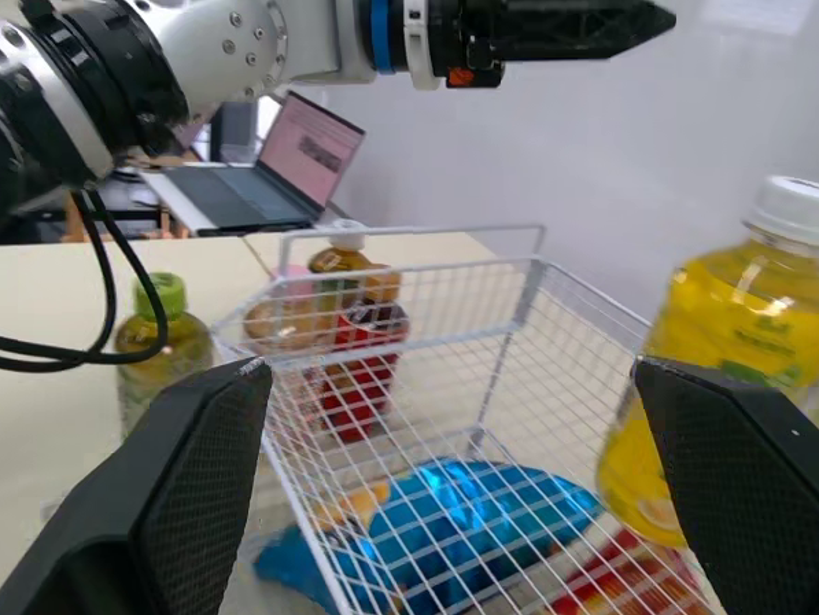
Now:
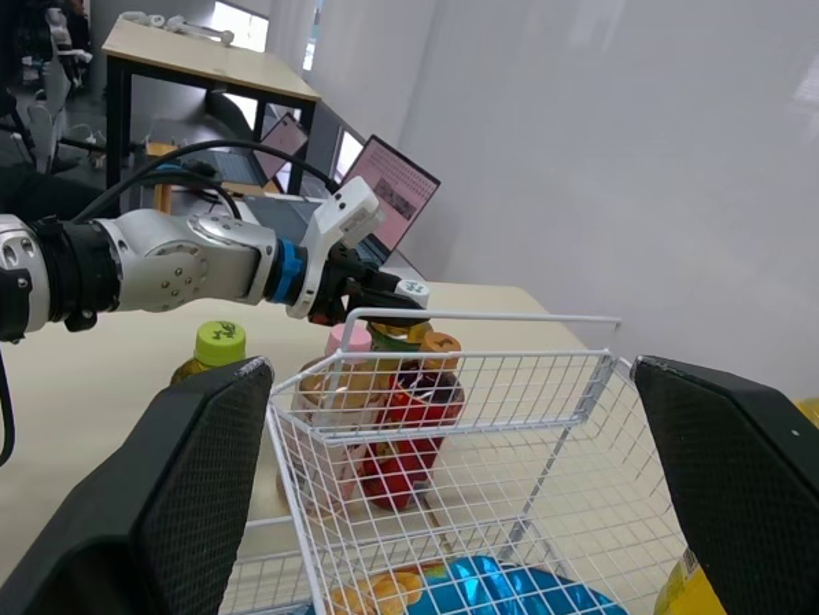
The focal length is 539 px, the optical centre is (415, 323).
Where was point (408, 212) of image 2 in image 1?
[334, 164]
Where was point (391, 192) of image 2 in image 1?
[316, 148]
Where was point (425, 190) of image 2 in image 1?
[351, 141]
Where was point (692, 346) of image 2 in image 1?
[618, 252]
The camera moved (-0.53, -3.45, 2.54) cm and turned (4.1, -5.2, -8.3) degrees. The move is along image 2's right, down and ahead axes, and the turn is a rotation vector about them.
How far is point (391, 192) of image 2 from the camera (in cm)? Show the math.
Same point in image 1: (316, 148)
Lens distortion: small
With the camera's turn undone = (316, 148) rotated by (-4.1, 5.2, 8.3) degrees = (390, 183)
Shift in y = 183 − 192 = -9 px, too small to triangulate
Depth by eye ≈ 117.8 cm
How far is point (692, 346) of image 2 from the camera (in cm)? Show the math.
Same point in image 1: (618, 252)
Lens distortion: small
With the camera's turn undone = (618, 252) rotated by (-4.1, 5.2, 8.3) degrees = (680, 323)
Shift in y = 323 − 346 = -23 px
Pixels from centre = 323 − 323 = 0 px
Depth = (focal length × move down − pixels from centre × move ahead) ÷ shift = (539 × (-3.45) − 0 × 2.54) ÷ (-23) = (-1859.55 − 0) ÷ (-23) = -1859.55 ÷ (-23) = 80.8 cm
